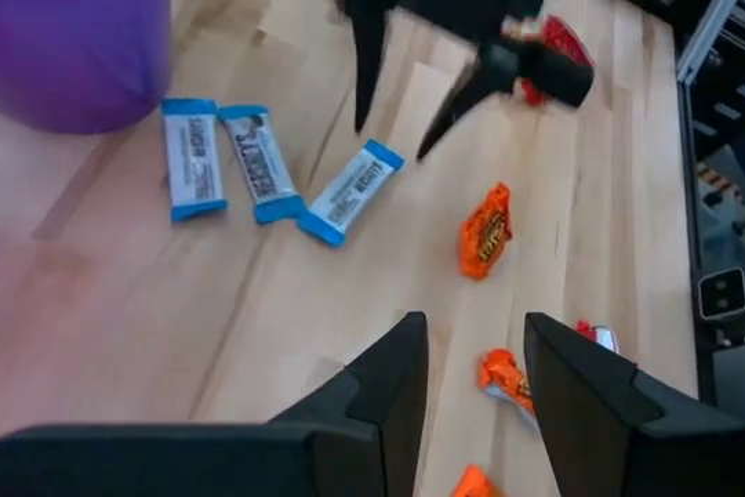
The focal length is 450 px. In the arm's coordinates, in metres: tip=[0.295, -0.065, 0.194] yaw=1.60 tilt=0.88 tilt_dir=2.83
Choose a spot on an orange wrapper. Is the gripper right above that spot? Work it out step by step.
Orange wrapper: at (486, 234)
Where the gripper would land: (334, 416)
Offset right in the picture ≈ 0.095 m
Offset up in the picture ≈ 0.130 m
Picture right, in the arm's axes = (cos(yaw), sin(yaw)) = (cos(1.60), sin(1.60)) = (-0.029, 1.000)
Picture up, in the arm's axes = (-sin(yaw), cos(yaw)) = (-1.000, -0.029)
Move = offset right · picture right + offset up · picture up = 0.095 · (-0.029, 1.000) + 0.130 · (-1.000, -0.029) = (-0.133, 0.091) m
Goal = tip + move = (0.295, -0.065) + (-0.133, 0.091) = (0.162, 0.026) m
Length of the move = √((-0.133)² + 0.091²) = 0.161 m
Lined up (within 0.02 m)? 0.161 ≥ 0.02, so no
